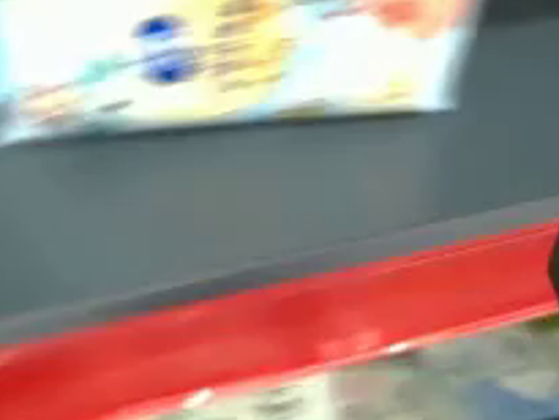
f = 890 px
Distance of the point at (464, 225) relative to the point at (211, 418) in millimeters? 351 mm
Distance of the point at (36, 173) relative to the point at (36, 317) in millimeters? 94 mm
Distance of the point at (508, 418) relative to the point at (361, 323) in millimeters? 474 mm
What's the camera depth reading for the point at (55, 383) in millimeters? 325 mm
